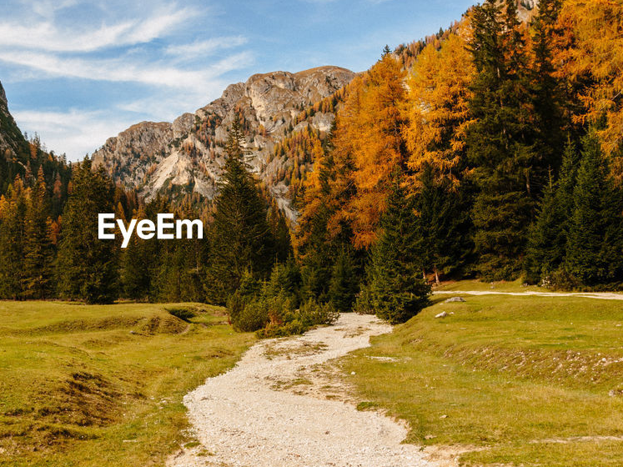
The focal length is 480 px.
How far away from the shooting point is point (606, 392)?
66.8 feet

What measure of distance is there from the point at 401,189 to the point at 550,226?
13.4 meters

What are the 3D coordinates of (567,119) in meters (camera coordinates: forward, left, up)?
(54.46, -25.75, 11.84)

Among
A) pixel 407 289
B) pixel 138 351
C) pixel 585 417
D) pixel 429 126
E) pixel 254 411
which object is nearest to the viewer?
pixel 585 417

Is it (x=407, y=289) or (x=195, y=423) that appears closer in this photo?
(x=195, y=423)

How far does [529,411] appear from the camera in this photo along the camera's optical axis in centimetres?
1822

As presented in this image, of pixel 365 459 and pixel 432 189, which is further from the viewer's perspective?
pixel 432 189

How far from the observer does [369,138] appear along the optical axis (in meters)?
58.0

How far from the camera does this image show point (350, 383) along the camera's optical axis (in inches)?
1036

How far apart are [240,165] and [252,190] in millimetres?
4638

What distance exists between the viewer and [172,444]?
55.9ft

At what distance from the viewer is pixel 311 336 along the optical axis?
44.4m

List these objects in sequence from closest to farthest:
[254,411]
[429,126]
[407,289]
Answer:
[254,411] < [407,289] < [429,126]

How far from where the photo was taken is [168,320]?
164 ft

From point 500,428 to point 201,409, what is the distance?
1246 centimetres

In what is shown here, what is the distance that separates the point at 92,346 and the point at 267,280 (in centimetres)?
3245

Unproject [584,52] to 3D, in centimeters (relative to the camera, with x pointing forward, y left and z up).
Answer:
(4657, -2340, 1604)

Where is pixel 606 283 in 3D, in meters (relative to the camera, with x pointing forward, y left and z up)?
(40.50, -21.73, -3.75)

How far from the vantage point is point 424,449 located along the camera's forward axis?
15.6m

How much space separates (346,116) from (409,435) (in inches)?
2088

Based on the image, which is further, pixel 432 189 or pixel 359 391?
pixel 432 189

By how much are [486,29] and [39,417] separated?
178 ft

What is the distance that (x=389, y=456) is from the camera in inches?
605
